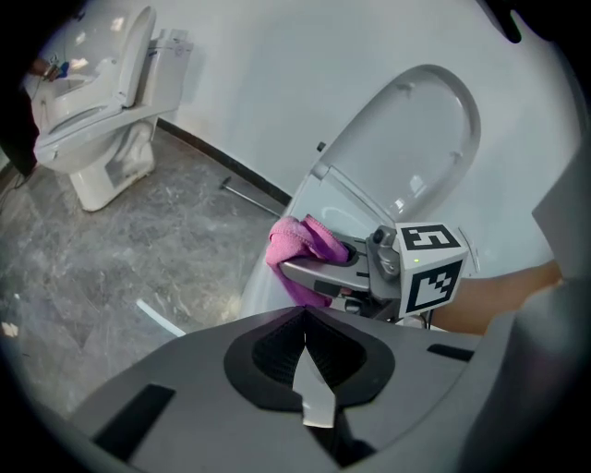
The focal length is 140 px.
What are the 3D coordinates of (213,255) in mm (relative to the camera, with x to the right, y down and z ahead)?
(-396, 85, 577)

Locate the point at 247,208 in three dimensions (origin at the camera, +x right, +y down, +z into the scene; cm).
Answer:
(-32.2, -17.2, 80.3)

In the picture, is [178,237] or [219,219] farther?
[219,219]

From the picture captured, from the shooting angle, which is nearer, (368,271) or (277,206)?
(368,271)

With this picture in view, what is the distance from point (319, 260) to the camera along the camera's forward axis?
0.491 ft

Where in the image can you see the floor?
[138, 239]

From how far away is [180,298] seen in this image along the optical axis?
0.424m

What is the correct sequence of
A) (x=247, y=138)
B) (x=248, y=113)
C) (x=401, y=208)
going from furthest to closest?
(x=247, y=138) → (x=248, y=113) → (x=401, y=208)

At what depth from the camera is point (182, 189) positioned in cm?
63.2

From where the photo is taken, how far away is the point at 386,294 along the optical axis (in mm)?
109

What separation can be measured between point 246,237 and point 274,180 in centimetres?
42.6

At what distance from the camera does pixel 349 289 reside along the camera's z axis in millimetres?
134

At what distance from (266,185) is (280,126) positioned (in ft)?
1.268

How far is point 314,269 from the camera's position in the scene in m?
0.141

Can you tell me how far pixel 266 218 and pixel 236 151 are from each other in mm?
494

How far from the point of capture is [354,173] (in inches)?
15.76

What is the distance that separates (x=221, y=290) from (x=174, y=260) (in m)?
0.244

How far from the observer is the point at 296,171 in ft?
2.617
